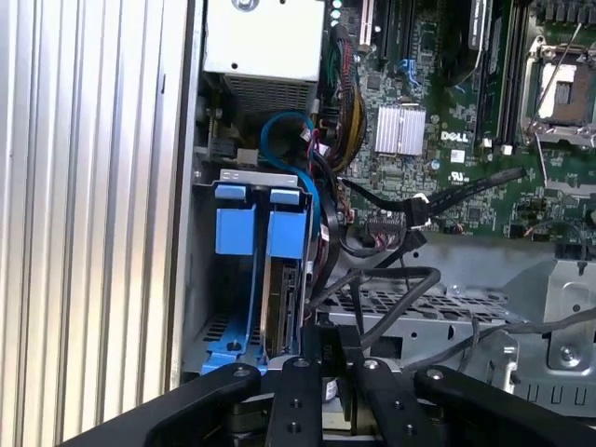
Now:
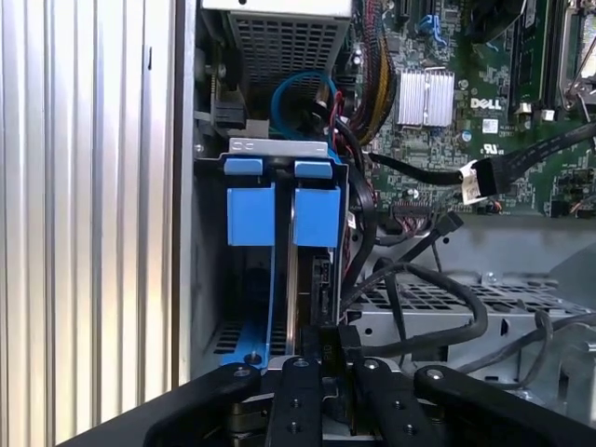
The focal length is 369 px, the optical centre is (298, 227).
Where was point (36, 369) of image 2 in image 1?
[51, 350]
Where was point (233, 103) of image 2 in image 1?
[226, 140]
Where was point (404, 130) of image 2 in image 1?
[380, 157]
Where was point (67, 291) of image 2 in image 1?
[81, 283]
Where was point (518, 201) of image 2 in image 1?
[480, 223]
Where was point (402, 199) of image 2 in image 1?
[377, 217]
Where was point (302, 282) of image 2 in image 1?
[273, 285]
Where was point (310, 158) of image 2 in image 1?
[283, 188]
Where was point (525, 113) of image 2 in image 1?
[487, 147]
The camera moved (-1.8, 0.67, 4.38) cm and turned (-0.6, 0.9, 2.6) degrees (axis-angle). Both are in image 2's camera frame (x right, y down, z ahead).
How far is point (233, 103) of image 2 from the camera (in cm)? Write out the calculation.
Same point in image 1: (226, 140)
Lens distortion: small
With the camera's turn undone = (226, 140) rotated by (0.6, -0.9, -2.6) degrees = (216, 139)
Disparity in y = 139 - 103 = 36 px
Pixels from centre = 139 - 227 = -88 px
Depth = (focal length * move down - pixels from centre * move ahead) / disparity = (369 * 0.67 - (-88) * 4.38) / 36 = (247.23 - (-385.44)) / 36 = 632.67 / 36 = 17.6 cm
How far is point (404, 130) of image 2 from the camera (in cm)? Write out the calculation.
Same point in image 1: (380, 157)
Lens distortion: small
With the camera's turn undone = (380, 157) rotated by (0.6, -0.9, -2.6) degrees = (371, 150)
Disparity in x = 371 - 404 = -33 px
Pixels from centre = 371 - 298 = 73 px
Depth = (focal length * move right - pixels from centre * move ahead) / disparity = (369 * (-1.8) - 73 * 4.38) / (-33) = (-664.2 - 319.74) / (-33) = -983.94 / (-33) = 29.8 cm
